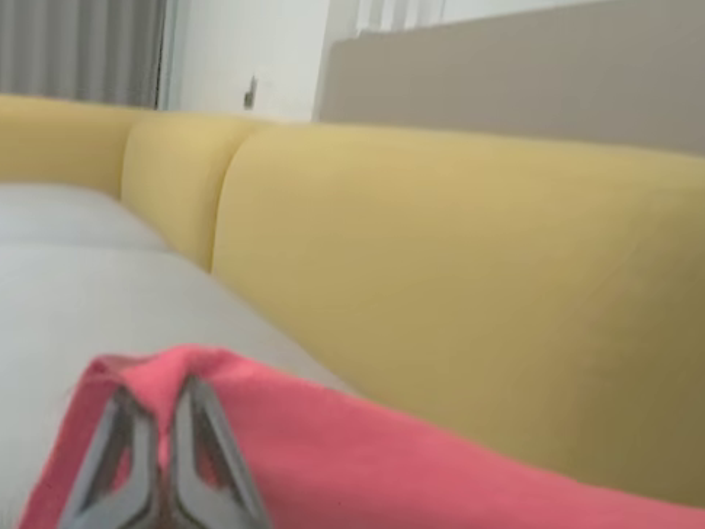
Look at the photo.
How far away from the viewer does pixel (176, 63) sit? ~129.8 inches
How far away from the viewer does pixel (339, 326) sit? ~43.3 inches
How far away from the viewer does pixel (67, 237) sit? ~63.3 inches
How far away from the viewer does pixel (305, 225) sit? ~49.1 inches
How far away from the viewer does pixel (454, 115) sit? ~58.1 inches
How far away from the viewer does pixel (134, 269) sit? ~53.6 inches
